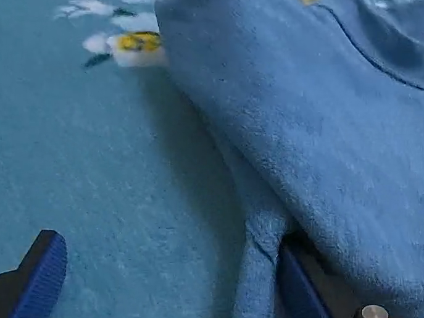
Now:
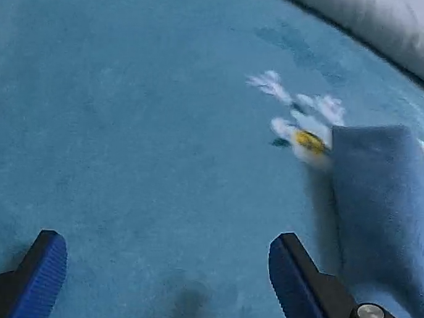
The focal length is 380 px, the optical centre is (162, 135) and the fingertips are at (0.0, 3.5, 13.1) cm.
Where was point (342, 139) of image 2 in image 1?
[162, 18]
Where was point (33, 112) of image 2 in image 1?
out of view
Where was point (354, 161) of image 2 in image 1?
[179, 40]
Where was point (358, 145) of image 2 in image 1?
[178, 18]
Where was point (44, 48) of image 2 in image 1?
out of view
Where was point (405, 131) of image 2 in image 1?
out of view
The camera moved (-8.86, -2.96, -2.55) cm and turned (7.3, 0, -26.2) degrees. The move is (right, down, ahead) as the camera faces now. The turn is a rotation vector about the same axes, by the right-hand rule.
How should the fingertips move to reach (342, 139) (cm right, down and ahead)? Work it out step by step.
In image 1: (162, 18)
Lens distortion: too large to triangulate
Depth by eye ≈ 20.7 cm
Right of the camera ≈ 10.6 cm
Down from the camera ≈ 0.2 cm
Offset = (right, down, depth) - fingertips = (10.6, 0.2, 20.7) - (0.0, 3.5, 13.1) = (10.6, -3.3, 7.6) cm
Is that point where the fingertips would close? no
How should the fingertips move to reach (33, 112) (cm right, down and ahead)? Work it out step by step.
In image 1: out of view, so can't triangulate
Depth by eye ≈ 16.0 cm
Right of the camera ≈ -5.7 cm
Down from the camera ≈ -1.0 cm
Offset = (right, down, depth) - fingertips = (-5.7, -1.0, 16.0) - (0.0, 3.5, 13.1) = (-5.7, -4.5, 2.9) cm
Is that point where the fingertips would close? no
